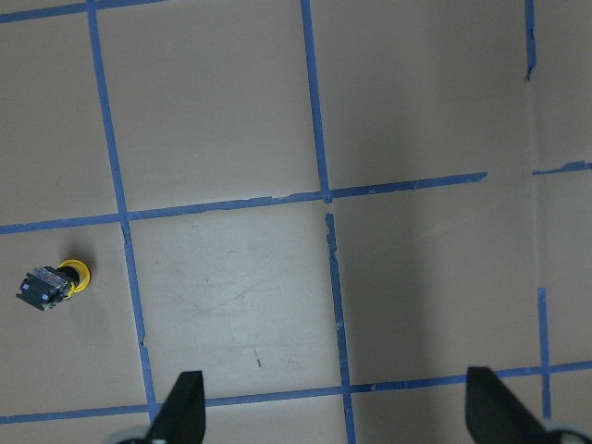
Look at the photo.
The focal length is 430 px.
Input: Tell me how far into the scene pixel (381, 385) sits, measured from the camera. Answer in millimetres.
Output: 525
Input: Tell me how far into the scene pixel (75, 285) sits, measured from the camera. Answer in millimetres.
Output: 485
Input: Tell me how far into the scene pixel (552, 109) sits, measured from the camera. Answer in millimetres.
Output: 486
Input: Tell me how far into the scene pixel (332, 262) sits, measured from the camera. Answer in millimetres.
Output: 510
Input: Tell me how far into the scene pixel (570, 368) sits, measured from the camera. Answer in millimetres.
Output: 519
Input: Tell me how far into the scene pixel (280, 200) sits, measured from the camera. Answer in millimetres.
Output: 503
